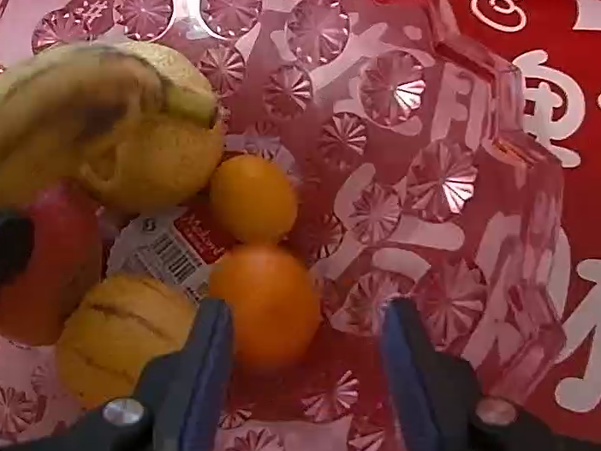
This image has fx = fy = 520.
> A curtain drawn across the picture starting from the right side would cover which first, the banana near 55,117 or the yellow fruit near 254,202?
the yellow fruit
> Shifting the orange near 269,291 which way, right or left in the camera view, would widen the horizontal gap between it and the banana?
right
